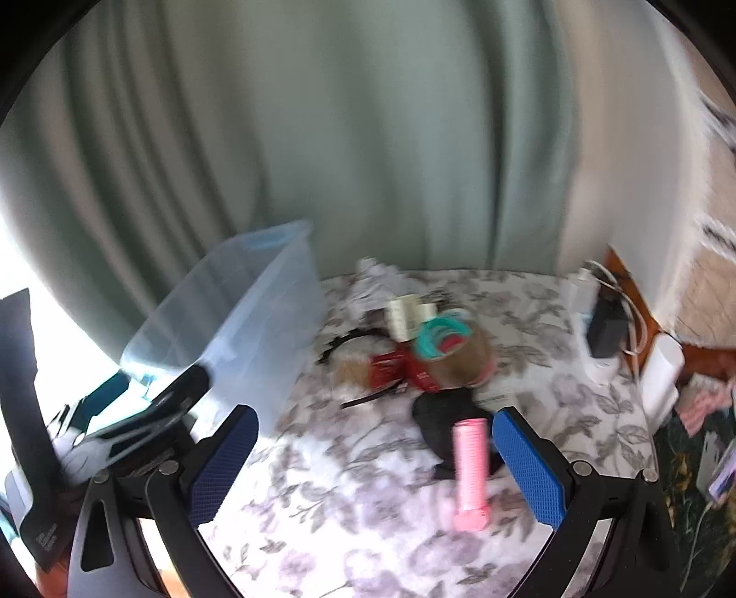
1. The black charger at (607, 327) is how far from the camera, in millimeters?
237 millimeters from the camera.
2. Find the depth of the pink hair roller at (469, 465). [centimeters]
Somewhere near 20.6 centimeters.
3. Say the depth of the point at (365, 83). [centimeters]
Approximately 27.8 centimeters.
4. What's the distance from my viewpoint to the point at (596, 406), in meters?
Looks like 0.251 meters.
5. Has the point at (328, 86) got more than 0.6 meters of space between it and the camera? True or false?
false
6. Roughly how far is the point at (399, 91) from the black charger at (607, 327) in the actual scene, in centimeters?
I get 38.4 centimeters.
